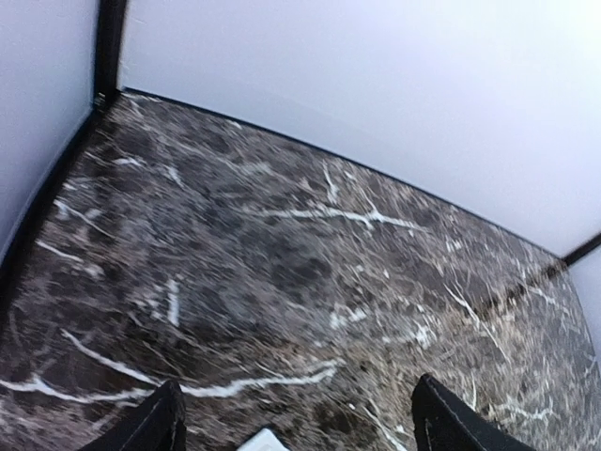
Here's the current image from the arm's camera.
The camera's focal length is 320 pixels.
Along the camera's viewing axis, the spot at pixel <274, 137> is 40.9 cm out.
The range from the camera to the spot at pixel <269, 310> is 27.6 cm.
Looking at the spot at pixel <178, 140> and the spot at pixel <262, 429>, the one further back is the spot at pixel <178, 140>.
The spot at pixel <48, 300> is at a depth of 19.6 cm.
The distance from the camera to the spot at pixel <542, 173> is 48.3 cm.
